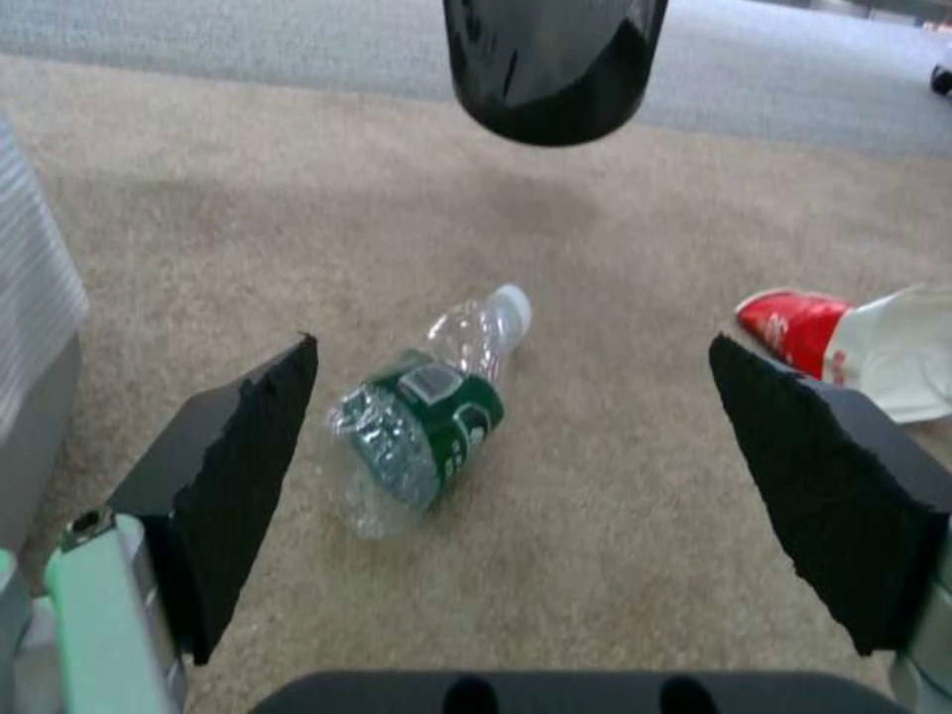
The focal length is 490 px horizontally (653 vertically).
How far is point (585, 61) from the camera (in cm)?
37.3
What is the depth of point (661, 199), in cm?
62.2
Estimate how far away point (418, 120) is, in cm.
70.1
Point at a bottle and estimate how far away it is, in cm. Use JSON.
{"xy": [405, 432], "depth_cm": 23.7}
